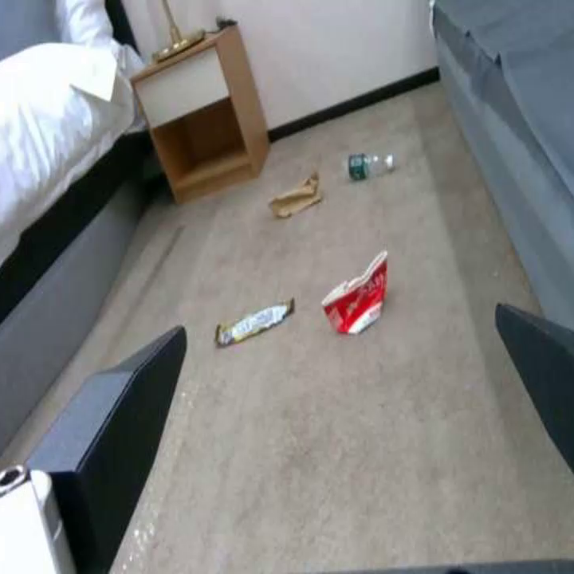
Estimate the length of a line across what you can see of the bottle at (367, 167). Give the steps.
Real size ≈ 15.7 cm
Opposite edges: (346, 167), (394, 167)
Apparent size = 394 - 346 = 48 px
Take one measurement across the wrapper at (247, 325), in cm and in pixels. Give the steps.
Real size ≈ 20.1 cm
Opposite edges: (215, 338), (293, 309)
Apparent size = √((293 - 215)² + (338 - 309)²) = 83 px
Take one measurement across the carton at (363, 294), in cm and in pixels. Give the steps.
Real size ≈ 8.9 cm
Opposite edges: (352, 280), (380, 315)
Apparent size = √((380 - 352)² + (315 - 280)²) = 45 px
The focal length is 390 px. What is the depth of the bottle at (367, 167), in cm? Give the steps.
Distance = focal length × real size / apparent size = 390 × 15.7 / 48 = 127.6 cm
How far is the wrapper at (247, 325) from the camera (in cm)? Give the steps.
Distance = focal length × real size / apparent size = 390 × 20.1 / 83 = 94.4 cm
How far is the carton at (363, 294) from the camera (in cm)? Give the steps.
Distance = focal length × real size / apparent size = 390 × 8.9 / 45 = 77.1 cm
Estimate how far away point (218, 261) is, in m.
1.269
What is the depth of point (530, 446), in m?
0.554
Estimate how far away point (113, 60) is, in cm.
130.6
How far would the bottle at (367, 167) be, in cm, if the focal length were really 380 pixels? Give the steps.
Distance = focal length × real size / apparent size = 380 × 15.7 / 48 = 124.3 cm
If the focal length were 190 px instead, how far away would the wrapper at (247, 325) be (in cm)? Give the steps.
Distance = focal length × real size / apparent size = 190 × 20.1 / 83 = 46.0 cm
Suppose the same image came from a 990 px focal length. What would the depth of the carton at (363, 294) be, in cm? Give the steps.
Distance = focal length × real size / apparent size = 990 × 8.9 / 45 = 195.8 cm
